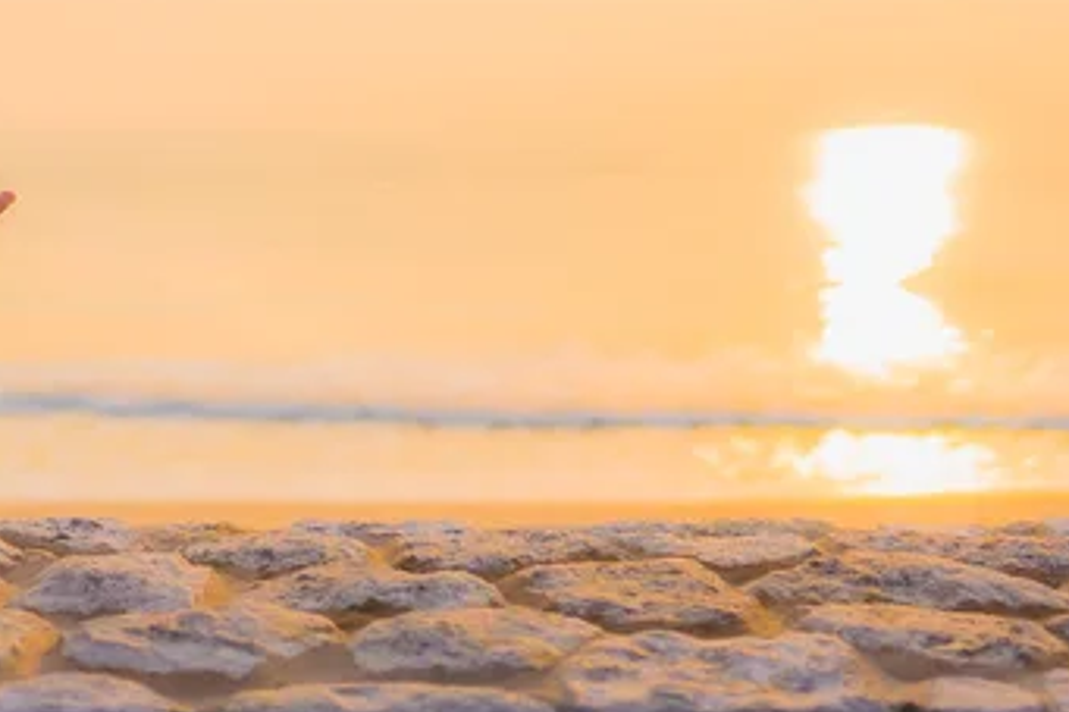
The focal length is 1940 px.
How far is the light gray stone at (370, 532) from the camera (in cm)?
352.3
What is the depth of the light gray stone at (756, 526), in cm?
354.3
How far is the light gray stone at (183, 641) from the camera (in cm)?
261.1
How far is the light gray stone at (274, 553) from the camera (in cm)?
328.5
